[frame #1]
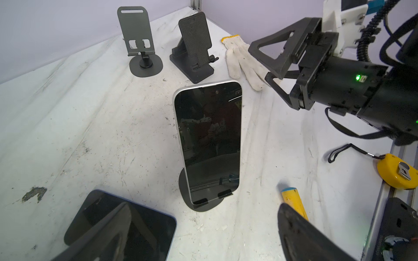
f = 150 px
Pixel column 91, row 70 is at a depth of 36.2 centimetres.
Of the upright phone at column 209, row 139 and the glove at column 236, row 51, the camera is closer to the upright phone.
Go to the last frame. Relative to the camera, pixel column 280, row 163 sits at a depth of 29.3 centimetres.
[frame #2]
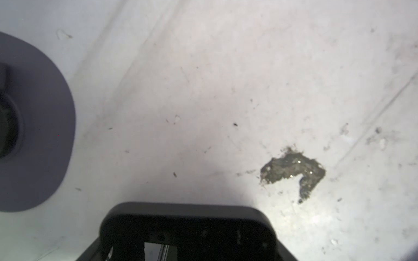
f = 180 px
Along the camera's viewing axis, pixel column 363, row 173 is 10.2 centimetres out.
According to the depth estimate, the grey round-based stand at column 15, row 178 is 8.1 centimetres from the camera.
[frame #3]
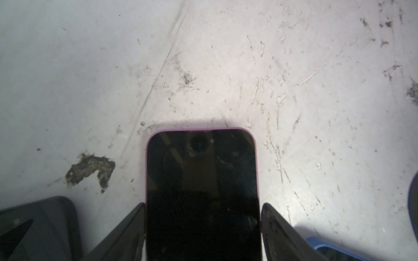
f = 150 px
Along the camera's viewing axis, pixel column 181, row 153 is 9.4 centimetres out.
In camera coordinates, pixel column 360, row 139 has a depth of 11.2 centimetres.
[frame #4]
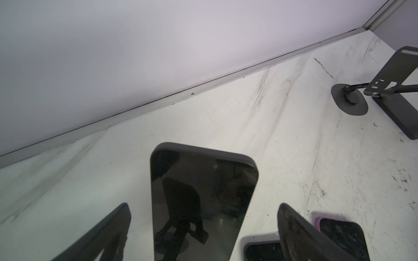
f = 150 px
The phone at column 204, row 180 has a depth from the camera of 9.8 centimetres.
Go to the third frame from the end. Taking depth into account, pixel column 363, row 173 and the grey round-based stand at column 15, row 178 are 17.6 centimetres apart.
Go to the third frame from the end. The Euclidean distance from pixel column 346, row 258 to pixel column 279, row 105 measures 8.6 centimetres.
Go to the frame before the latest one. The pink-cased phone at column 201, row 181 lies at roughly 9.3 centimetres from the camera.
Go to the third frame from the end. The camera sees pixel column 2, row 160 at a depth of 7.9 centimetres.
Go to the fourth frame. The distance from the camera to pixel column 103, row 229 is 7.1 centimetres.
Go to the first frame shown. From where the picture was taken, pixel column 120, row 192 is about 24.6 centimetres away.
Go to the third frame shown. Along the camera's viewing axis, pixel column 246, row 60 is 11.4 centimetres out.
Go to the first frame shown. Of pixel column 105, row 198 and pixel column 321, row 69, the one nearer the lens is pixel column 321, row 69.
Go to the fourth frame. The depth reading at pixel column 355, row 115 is 32.8 centimetres.
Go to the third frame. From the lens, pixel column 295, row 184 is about 10.6 centimetres away.
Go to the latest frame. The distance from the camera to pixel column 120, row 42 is 19.8 centimetres.
